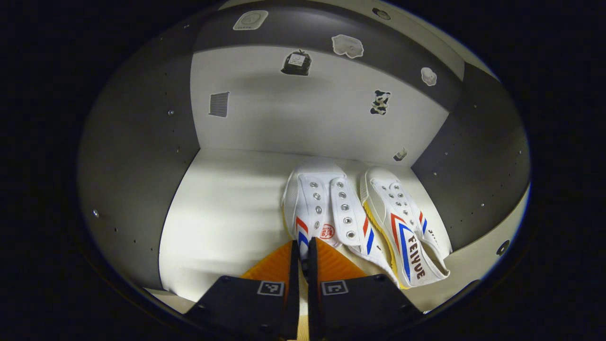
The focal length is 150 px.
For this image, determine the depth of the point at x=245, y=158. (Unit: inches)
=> 9.1 inches
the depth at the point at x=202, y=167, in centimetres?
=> 19.6 centimetres
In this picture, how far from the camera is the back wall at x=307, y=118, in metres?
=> 0.216 metres
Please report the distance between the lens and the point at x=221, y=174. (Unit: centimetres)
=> 19.8 centimetres
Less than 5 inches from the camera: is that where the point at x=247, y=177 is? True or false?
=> false
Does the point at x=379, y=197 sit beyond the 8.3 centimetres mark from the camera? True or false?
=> true
